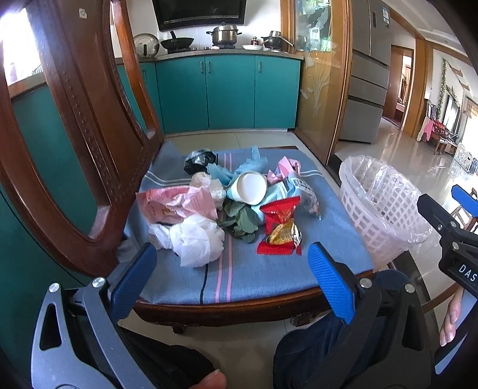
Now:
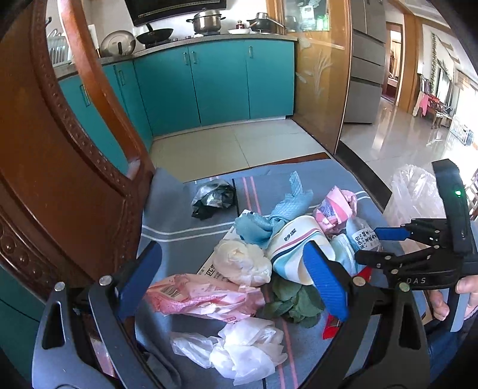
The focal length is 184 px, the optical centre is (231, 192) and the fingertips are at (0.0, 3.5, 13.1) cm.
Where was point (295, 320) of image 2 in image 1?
[237, 233]
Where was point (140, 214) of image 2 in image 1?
[150, 161]
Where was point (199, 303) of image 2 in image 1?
[172, 196]
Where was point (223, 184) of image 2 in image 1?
[207, 151]
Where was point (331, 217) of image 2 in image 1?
[278, 174]
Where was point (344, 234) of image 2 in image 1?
[282, 182]
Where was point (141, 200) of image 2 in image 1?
[152, 153]
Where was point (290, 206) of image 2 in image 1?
[249, 166]
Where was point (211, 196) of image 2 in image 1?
[198, 158]
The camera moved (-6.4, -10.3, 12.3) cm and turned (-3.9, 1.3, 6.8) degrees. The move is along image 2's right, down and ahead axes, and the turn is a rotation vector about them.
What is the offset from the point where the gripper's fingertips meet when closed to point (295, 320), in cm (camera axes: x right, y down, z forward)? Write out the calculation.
Same point in image 1: (237, 233)
Lens distortion: too large to triangulate
Depth by eye: about 16.0 cm
Right of the camera: about 7.2 cm
Down from the camera: about 14.3 cm
Offset = (right, down, depth) - fingertips = (7.2, 14.3, 16.0) - (0.0, 3.5, 13.1) = (7.2, 10.8, 2.9) cm
Between the fingers? no
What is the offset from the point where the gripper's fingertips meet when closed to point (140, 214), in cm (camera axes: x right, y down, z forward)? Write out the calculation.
Same point in image 1: (150, 161)
Lens distortion: too large to triangulate
Depth by eye: about 23.4 cm
Right of the camera: about -12.7 cm
Down from the camera: about 3.1 cm
Offset = (right, down, depth) - fingertips = (-12.7, 3.1, 23.4) - (0.0, 3.5, 13.1) = (-12.7, -0.4, 10.3) cm
Between the fingers? no
